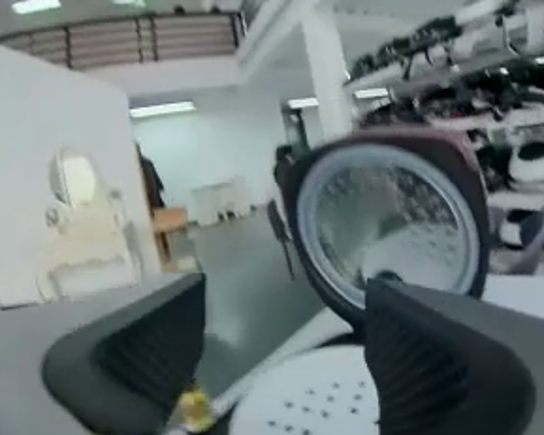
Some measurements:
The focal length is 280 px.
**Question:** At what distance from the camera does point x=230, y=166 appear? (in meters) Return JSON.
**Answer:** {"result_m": 5.391}

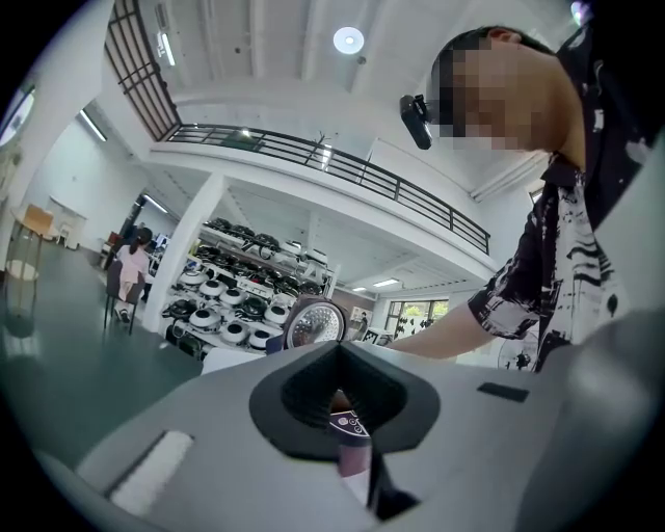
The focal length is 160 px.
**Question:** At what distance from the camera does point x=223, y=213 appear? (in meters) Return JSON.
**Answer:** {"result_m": 3.277}

